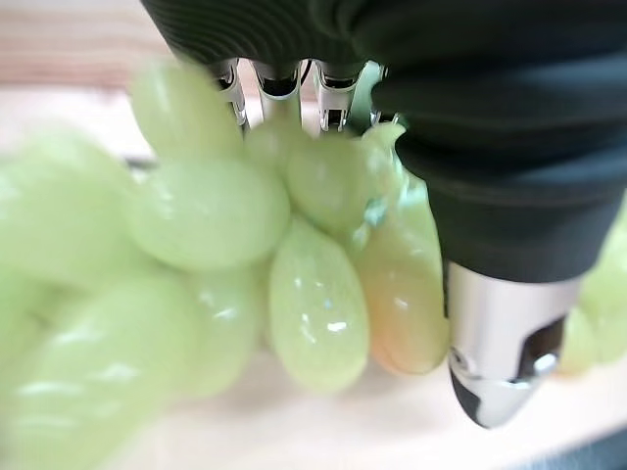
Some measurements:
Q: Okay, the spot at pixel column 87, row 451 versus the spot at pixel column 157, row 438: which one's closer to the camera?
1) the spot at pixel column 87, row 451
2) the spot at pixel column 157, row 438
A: 1) the spot at pixel column 87, row 451
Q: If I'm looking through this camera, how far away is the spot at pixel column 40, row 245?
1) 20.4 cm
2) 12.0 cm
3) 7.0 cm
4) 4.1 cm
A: 3) 7.0 cm
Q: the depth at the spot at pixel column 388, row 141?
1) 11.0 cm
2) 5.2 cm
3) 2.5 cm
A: 1) 11.0 cm
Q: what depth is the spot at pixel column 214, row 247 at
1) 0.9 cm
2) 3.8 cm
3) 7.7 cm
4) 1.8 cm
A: 3) 7.7 cm
